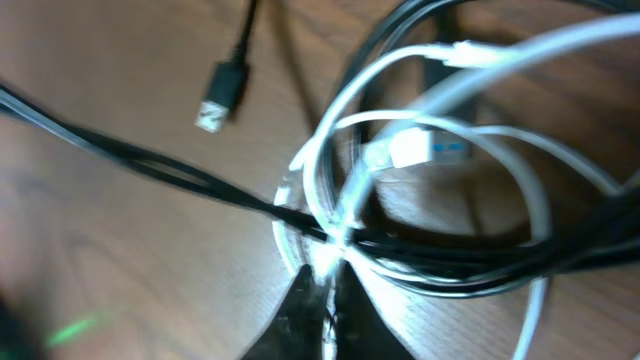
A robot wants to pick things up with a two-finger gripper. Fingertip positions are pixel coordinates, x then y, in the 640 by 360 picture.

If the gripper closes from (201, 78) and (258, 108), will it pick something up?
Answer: Yes

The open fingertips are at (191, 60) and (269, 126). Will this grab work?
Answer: Yes

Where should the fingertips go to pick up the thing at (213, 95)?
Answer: [[203, 75], [251, 115]]

